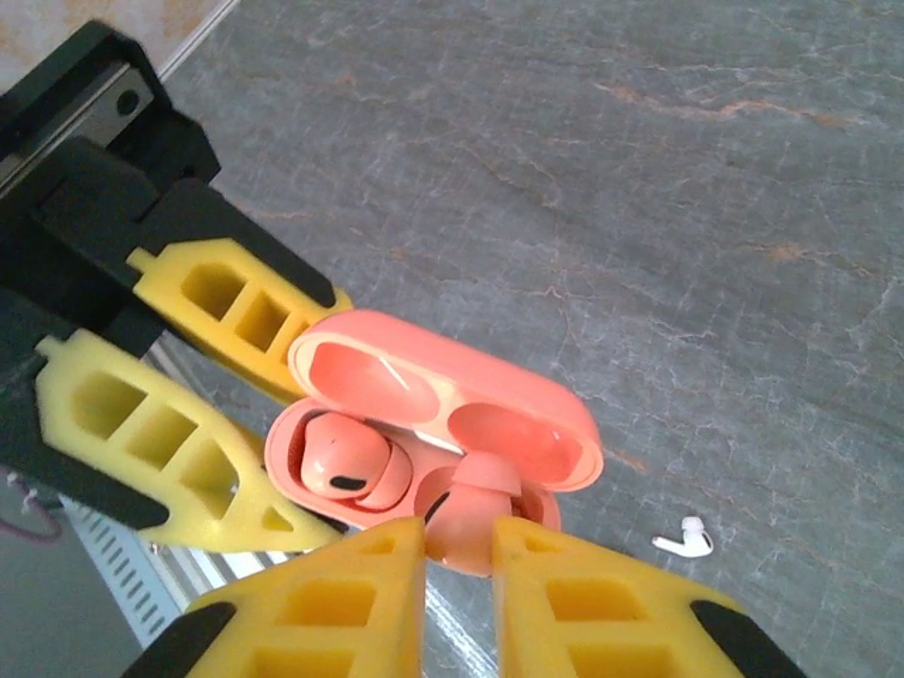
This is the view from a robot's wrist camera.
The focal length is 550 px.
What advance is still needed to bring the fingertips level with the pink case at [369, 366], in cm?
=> About 2.5 cm along the axis.
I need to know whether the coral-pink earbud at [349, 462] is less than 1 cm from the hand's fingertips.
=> No.
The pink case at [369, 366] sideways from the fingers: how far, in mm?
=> 18 mm left, approximately.
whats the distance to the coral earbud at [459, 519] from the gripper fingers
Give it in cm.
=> 0.4 cm from the fingertips.
